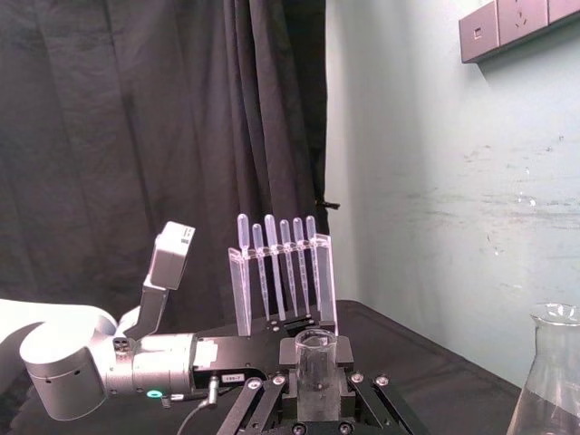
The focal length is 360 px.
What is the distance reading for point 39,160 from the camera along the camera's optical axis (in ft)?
3.53

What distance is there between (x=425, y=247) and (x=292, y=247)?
22.66 inches

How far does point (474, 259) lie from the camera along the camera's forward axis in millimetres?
848

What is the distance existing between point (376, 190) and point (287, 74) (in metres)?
0.49

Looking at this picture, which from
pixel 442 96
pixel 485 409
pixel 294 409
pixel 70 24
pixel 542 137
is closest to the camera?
pixel 294 409

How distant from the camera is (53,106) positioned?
106.5cm

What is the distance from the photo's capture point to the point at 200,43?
1.12m

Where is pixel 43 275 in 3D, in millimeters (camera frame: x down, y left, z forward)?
(170, 781, 1112)

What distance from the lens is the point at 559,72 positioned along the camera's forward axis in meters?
0.61

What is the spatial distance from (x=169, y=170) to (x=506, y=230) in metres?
0.95

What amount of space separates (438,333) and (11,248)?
4.284ft

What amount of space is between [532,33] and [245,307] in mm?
667

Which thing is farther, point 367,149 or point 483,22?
point 367,149

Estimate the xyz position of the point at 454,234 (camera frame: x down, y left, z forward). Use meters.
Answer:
(0.034, -0.412, 0.896)

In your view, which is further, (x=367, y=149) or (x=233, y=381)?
(x=367, y=149)

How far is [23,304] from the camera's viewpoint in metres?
0.39

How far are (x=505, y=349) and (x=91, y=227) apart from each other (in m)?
1.19

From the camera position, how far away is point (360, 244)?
1.34m

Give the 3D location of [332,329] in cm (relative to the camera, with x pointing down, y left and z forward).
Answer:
(12.3, -4.6, 40.3)

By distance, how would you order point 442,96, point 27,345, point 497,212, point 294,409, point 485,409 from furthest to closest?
point 442,96 > point 497,212 > point 485,409 > point 27,345 > point 294,409

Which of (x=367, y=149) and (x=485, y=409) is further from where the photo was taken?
(x=367, y=149)

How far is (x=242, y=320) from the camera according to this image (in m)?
0.56

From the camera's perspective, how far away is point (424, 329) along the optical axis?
1070 millimetres
